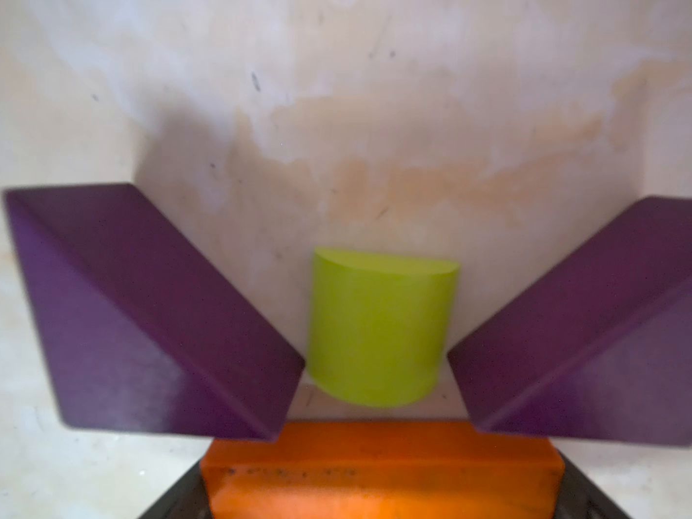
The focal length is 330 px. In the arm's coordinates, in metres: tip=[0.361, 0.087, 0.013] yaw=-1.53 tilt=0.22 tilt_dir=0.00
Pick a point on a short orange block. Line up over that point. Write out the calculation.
Short orange block: pixel (377, 486)
Going straight down, the gripper lands at: (367, 477)
Offset right in the picture: about 0.002 m
Offset up in the picture: about 0.009 m (measured in the arm's xy plane; from this camera angle, the point appears below the landing spot)
Picture right, in the arm's axes = (cos(yaw), sin(yaw)) = (cos(-1.53), sin(-1.53)) = (0.041, -0.999)
Picture up, in the arm's axes = (-sin(yaw), cos(yaw)) = (0.999, 0.041)
Move = offset right * picture right + offset up * picture up = 0.002 * (0.041, -0.999) + 0.009 * (0.999, 0.041) = (0.009, -0.002) m
New position = tip + move = (0.361, 0.087) + (0.009, -0.002) = (0.370, 0.085) m
Distance to move = sqrt(0.009^2 + (-0.002)^2) = 0.009 m
Lined up already (within 0.02 m)? 0.009 < 0.02, so yes
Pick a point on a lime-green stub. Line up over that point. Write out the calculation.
Lime-green stub: pixel (377, 329)
Going straight down, the gripper lands at: (367, 477)
Offset right in the picture: about 0.002 m
Offset up in the picture: about 0.047 m
Picture right, in the arm's axes = (cos(yaw), sin(yaw)) = (cos(-1.53), sin(-1.53)) = (0.041, -0.999)
Picture up, in the arm's axes = (-sin(yaw), cos(yaw)) = (0.999, 0.041)
Move = offset right * picture right + offset up * picture up = 0.002 * (0.041, -0.999) + 0.047 * (0.999, 0.041) = (0.047, 0.000) m
New position = tip + move = (0.361, 0.087) + (0.047, 0.000) = (0.408, 0.087) m
Distance to move = sqrt(0.047^2 + 0.000^2) = 0.047 m
Lined up already (within 0.02 m)? 0.047 >= 0.02, so no
